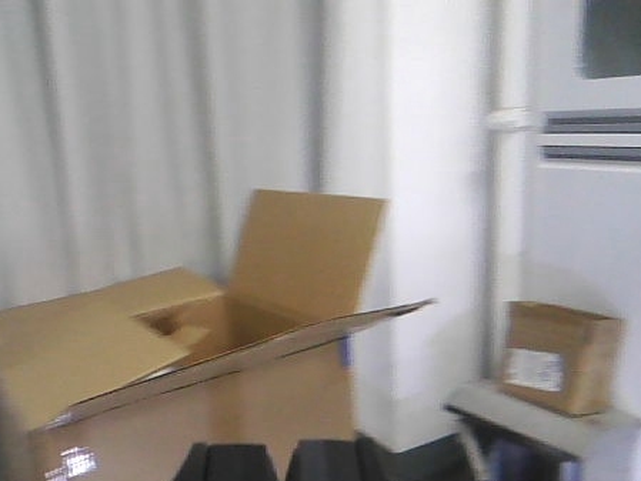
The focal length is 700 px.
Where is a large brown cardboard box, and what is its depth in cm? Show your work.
Location: (561, 348)
Opposite edges: (549, 408), (567, 308)
Size in pixels = √((567 - 549)² + (408 - 308)²) = 102 px
Real size ≈ 20.6 cm
Depth = focal length · real size / size in pixels = 700 · 20.6 / 102 = 141.4 cm
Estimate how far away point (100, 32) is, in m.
1.409
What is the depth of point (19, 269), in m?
1.456
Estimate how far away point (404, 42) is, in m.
1.574
